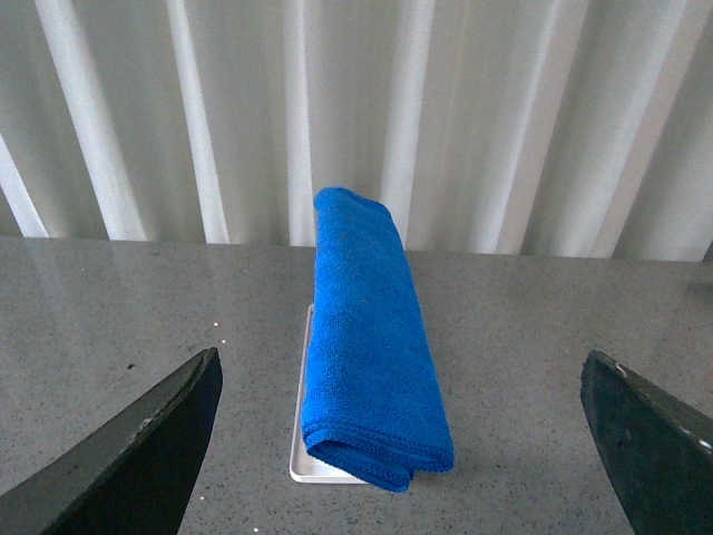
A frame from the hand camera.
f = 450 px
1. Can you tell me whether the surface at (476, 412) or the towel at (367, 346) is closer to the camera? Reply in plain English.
It's the towel at (367, 346).
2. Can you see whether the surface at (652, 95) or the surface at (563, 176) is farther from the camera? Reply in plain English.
The surface at (563, 176) sits farther back.
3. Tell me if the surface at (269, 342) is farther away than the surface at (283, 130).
No.
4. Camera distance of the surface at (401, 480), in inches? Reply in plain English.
Depth: 11.6 inches.
